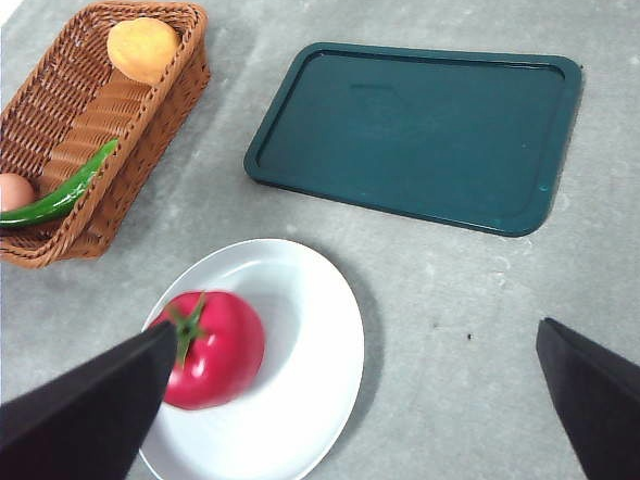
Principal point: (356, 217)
1. Determine where the green pepper lies with respect to the gripper's fingertips, reporting x, y, z in centimeters with camera axes x right, y down, z forward.
-27.6, -4.1, 32.5
